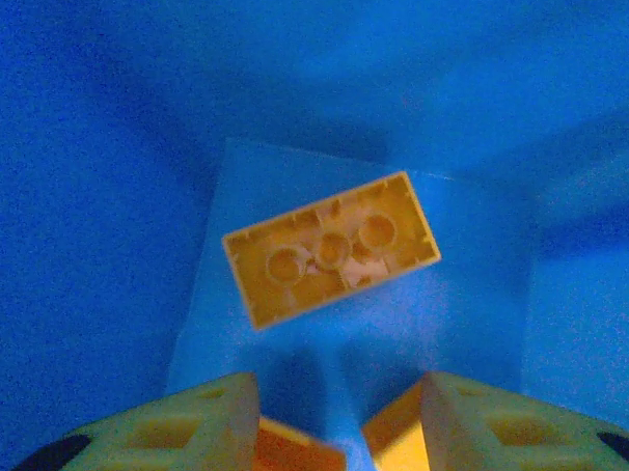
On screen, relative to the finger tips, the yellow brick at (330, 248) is higher.
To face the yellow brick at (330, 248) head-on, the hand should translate 0 cm to the left and 1 cm up.
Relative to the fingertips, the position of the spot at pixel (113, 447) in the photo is lower.
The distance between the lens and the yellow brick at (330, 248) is 14 cm.
